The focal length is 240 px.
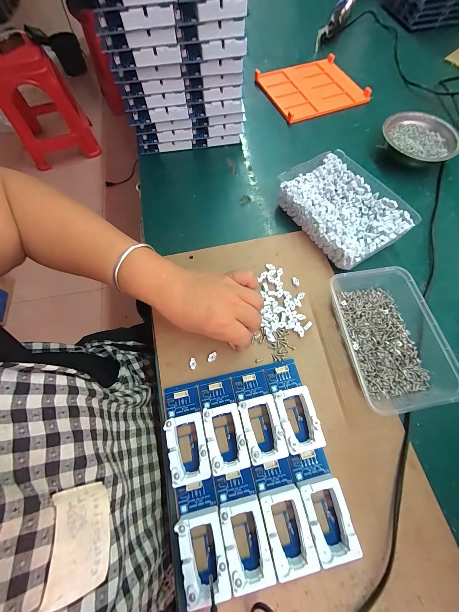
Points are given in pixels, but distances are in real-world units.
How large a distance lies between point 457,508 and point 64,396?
1.299 ft

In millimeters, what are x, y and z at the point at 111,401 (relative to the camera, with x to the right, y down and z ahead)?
(-118, 95, 240)

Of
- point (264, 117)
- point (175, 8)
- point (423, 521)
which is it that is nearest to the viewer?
point (423, 521)

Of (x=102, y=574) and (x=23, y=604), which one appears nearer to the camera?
(x=23, y=604)

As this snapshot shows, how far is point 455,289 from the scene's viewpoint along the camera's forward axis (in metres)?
0.345

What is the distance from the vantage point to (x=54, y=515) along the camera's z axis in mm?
151

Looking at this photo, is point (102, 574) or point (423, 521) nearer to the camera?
point (102, 574)

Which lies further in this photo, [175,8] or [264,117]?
[264,117]

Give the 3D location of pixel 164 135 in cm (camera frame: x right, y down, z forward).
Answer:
(-11.4, -30.0, 42.4)

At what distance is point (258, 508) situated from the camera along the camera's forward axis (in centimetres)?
23.5

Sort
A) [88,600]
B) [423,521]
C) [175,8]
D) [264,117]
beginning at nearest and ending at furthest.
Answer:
[88,600]
[423,521]
[175,8]
[264,117]

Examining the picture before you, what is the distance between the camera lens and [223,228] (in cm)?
38.1

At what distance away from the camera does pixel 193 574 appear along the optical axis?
0.710 feet

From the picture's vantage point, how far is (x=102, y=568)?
0.163 meters

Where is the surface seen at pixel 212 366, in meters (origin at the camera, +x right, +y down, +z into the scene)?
(-0.022, 0.076, 0.301)

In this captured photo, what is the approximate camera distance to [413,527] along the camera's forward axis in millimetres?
241

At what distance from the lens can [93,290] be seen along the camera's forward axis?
3.892 ft

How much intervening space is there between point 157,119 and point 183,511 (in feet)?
1.785

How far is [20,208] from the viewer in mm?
231

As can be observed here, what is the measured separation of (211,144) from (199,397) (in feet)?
1.458

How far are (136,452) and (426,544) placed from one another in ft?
1.007

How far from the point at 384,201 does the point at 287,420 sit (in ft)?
1.105

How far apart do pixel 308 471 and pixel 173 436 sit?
149 millimetres
